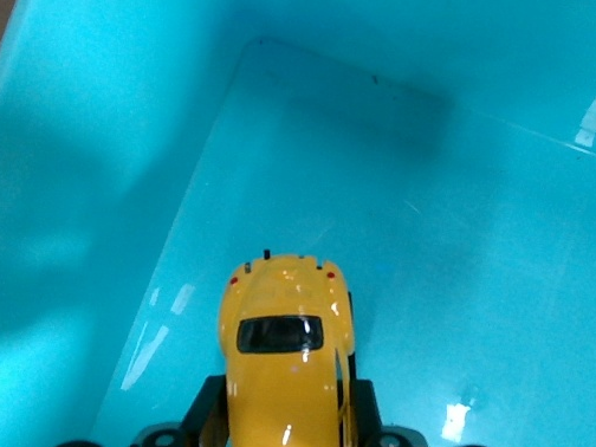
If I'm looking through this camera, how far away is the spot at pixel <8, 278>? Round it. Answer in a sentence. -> I'd estimate 14 cm.
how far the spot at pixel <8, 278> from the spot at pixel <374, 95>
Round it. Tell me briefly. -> approx 15 cm
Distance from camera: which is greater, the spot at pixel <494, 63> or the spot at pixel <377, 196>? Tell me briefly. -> Probably the spot at pixel <377, 196>.
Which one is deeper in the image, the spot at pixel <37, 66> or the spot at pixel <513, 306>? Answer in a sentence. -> It's the spot at pixel <513, 306>.
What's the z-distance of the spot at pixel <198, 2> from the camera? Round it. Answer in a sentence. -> It's about 17 cm away.
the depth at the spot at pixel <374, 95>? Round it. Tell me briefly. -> Close to 20 cm.
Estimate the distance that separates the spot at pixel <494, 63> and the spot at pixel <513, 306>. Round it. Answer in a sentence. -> It's about 10 cm.
